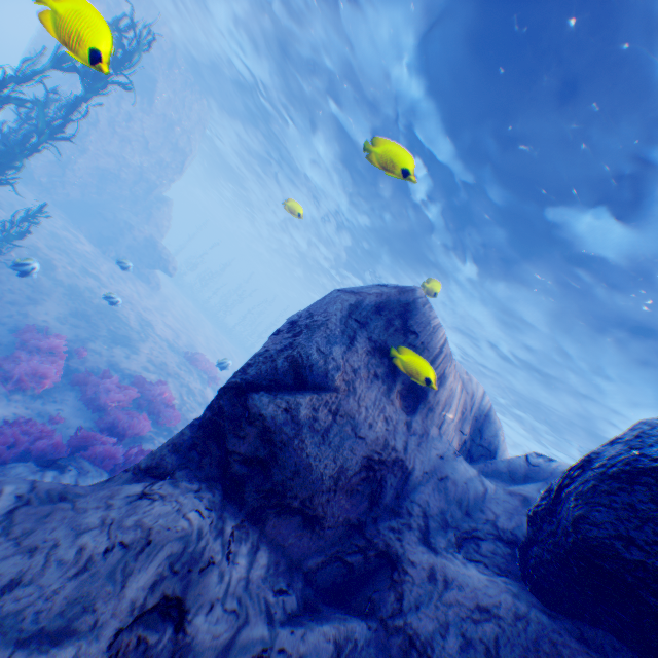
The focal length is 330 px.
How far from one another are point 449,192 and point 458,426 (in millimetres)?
9725

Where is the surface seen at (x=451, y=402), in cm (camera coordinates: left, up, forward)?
(-198, -119, 531)

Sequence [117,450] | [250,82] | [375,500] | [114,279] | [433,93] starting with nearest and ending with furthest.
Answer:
1. [375,500]
2. [117,450]
3. [433,93]
4. [250,82]
5. [114,279]

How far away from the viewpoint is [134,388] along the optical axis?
10711 millimetres

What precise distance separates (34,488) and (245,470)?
2.17 metres

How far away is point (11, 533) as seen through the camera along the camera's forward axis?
2.92 m

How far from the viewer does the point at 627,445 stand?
3135mm

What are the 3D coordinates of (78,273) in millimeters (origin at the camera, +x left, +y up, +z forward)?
(11408, 2507, 14992)

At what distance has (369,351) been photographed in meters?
4.54

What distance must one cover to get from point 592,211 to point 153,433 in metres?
13.8

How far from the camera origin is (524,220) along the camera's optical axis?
10586 mm

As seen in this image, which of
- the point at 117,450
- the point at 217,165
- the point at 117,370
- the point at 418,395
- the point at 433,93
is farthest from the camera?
the point at 217,165

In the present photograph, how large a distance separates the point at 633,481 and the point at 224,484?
394 cm

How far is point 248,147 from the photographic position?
2498 centimetres

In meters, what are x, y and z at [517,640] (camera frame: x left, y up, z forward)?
(-1.71, -2.82, 2.98)

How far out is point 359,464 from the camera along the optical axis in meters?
4.01

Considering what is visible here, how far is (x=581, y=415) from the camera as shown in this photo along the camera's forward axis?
16656 millimetres

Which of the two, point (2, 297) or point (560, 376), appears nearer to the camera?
point (2, 297)

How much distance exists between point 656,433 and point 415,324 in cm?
271

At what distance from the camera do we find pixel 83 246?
1914cm

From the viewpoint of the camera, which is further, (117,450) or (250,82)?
(250,82)

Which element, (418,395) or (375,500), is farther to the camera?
(418,395)

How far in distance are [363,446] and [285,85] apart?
17182 millimetres
